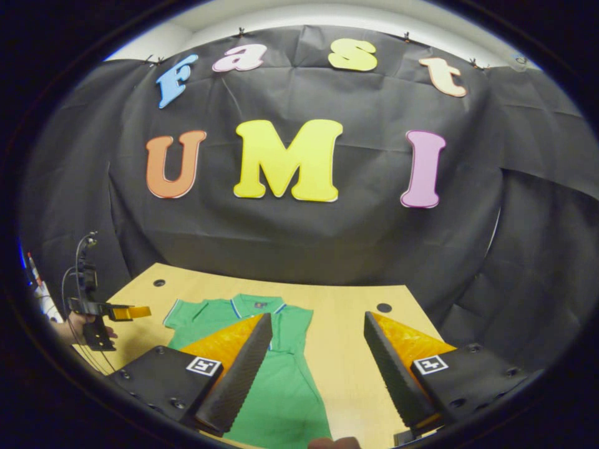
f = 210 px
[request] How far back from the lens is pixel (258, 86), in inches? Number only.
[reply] 21.8
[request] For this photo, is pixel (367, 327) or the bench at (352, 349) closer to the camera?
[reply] pixel (367, 327)
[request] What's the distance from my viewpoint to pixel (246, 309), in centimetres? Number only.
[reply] 55.7
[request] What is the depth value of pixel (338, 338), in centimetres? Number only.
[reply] 45.3
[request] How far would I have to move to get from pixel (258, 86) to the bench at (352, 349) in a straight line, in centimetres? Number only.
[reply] 99.9
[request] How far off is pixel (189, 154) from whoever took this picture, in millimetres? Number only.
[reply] 629
